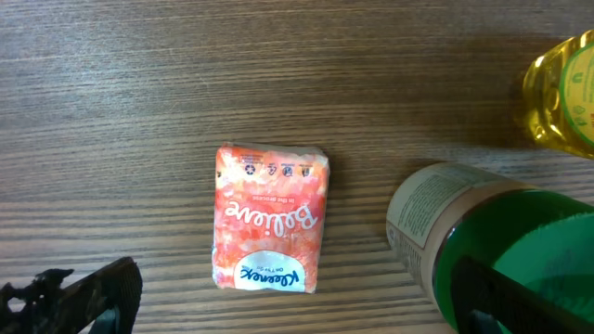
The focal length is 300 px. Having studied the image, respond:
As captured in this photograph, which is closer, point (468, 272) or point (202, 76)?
point (468, 272)

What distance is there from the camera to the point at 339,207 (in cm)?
17.4

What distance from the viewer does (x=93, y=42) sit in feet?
0.497

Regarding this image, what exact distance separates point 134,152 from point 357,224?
0.433ft

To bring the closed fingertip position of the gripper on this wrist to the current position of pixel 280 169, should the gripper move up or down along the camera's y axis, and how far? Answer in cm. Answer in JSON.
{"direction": "up", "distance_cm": 3.3}

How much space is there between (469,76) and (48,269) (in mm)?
263

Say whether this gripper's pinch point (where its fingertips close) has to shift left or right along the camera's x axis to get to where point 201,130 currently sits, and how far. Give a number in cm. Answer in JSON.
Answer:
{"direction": "left", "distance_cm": 5.1}

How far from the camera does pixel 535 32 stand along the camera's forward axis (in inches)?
6.31

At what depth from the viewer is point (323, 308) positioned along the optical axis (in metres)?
0.187

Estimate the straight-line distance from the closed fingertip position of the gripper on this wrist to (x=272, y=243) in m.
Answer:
0.054

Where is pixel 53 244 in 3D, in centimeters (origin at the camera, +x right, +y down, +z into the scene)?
(-14.0, 4.4, 17.1)

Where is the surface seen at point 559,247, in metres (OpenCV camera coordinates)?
(0.080, 0.024, 0.092)

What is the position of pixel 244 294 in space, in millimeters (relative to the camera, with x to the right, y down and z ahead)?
(-33, 78, 184)

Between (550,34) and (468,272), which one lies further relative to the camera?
(550,34)

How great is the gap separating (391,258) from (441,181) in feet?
0.210

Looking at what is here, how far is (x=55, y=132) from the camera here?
159 mm

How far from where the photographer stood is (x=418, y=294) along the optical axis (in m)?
0.188

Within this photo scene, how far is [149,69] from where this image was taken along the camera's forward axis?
0.155m

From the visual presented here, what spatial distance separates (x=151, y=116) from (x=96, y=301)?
110 mm

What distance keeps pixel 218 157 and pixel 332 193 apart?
6.8 centimetres

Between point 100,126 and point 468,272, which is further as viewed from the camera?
point 100,126

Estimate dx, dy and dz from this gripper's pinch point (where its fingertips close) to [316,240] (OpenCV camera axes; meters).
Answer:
(0.010, 0.002, 0.054)

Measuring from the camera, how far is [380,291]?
0.611ft

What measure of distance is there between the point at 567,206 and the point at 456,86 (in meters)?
0.088

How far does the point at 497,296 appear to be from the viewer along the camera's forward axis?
0.236 ft
